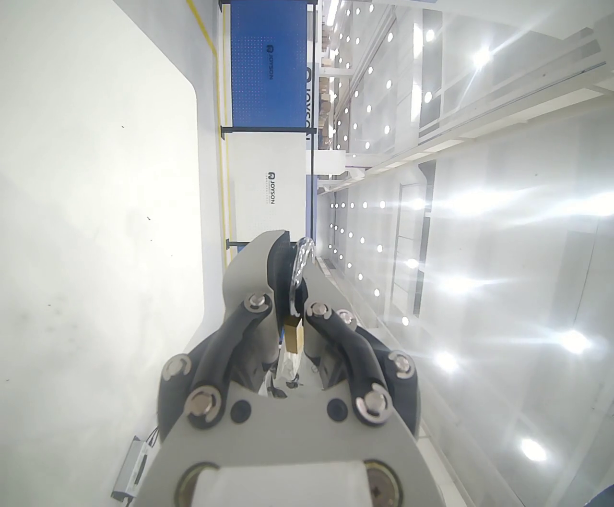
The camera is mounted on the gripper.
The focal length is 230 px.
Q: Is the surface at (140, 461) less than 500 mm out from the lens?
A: no
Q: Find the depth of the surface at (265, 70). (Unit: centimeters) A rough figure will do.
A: roughly 264 cm
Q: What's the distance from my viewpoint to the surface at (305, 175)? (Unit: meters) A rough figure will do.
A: roughly 2.93 m
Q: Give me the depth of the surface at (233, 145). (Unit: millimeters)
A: roughly 2850 mm
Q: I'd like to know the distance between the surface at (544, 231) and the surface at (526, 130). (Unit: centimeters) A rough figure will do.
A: roughly 158 cm
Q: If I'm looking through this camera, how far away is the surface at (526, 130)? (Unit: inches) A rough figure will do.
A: roughly 128 in
